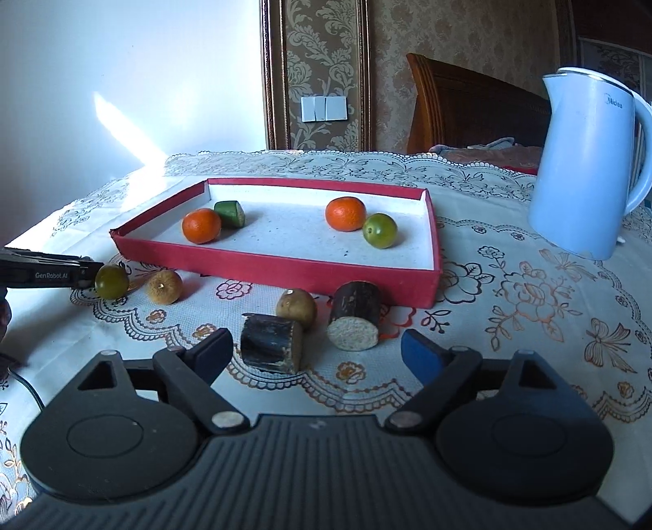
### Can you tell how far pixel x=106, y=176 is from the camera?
The camera sees pixel x=106, y=176 at a depth of 0.846 metres.

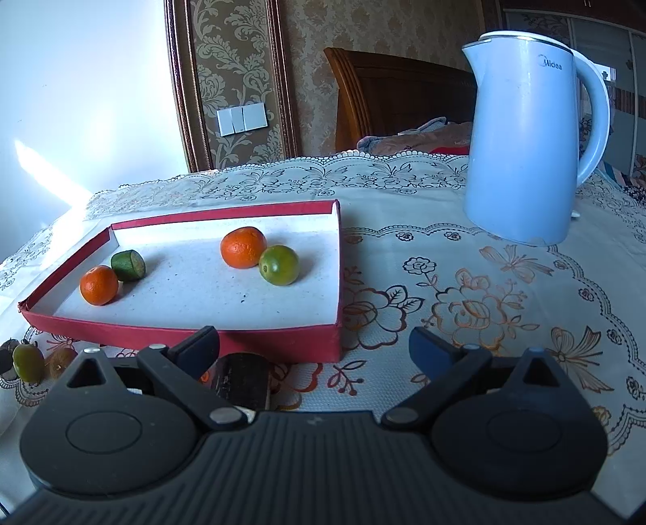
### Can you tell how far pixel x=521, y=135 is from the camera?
The camera sees pixel x=521, y=135 at a depth of 0.243 metres.

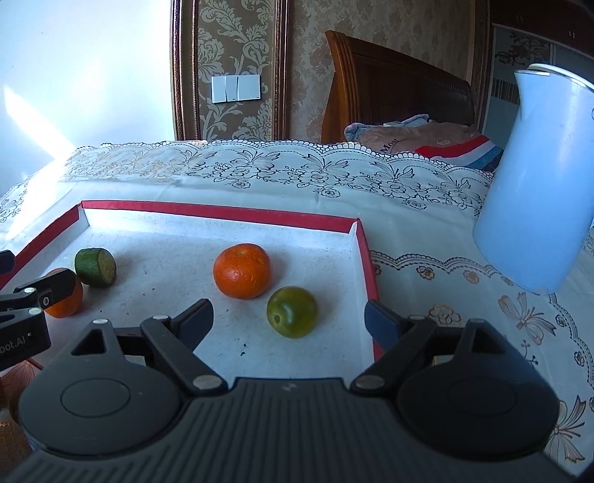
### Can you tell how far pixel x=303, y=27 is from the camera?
The camera sees pixel x=303, y=27 at a depth of 0.888 metres.

